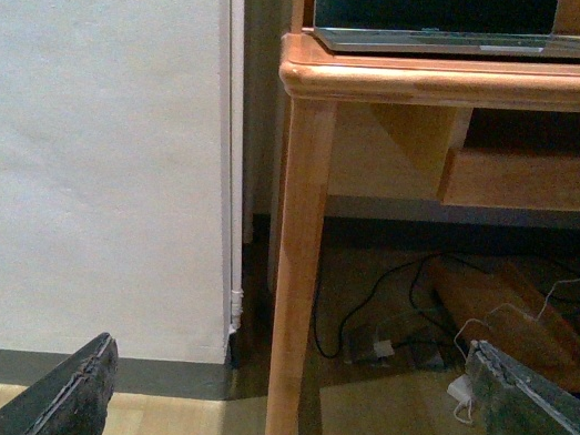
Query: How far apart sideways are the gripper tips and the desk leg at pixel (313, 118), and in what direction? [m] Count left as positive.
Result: -0.04
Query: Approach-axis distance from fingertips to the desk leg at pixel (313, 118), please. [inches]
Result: 11
